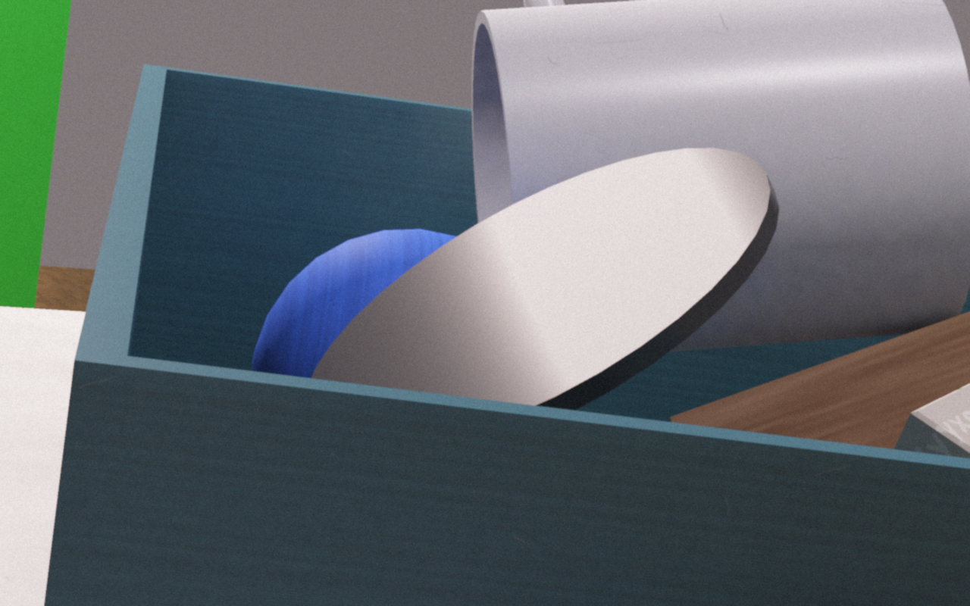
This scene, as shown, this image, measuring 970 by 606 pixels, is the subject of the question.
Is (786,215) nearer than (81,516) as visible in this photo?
No

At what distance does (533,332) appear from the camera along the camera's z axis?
45.9cm

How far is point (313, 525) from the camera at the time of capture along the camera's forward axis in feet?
1.056

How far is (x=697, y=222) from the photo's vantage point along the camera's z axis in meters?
0.466

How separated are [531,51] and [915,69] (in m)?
0.090

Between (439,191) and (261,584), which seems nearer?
(261,584)

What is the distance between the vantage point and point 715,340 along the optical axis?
0.624 metres

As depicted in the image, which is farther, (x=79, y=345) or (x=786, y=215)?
(x=786, y=215)

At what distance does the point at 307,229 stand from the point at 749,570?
0.396 m

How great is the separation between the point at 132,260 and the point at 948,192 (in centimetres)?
26.5

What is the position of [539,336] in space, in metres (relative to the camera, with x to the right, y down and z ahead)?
(0.010, 0.006, 0.456)

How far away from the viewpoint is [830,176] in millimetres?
596

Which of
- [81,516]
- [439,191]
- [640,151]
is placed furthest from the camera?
[439,191]

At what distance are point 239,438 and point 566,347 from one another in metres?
0.136

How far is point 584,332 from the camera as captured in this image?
448mm

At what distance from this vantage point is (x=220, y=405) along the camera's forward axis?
1.043 feet

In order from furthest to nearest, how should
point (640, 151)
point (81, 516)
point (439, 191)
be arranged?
point (439, 191)
point (640, 151)
point (81, 516)

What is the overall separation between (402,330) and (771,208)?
7.7 centimetres

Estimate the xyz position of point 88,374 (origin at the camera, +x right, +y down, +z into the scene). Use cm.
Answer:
(-4.9, 0.9, 31.5)

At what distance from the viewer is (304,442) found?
1.049 ft

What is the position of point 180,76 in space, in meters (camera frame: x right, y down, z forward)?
(-0.083, -0.062, 0.701)

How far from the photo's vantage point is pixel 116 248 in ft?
1.314
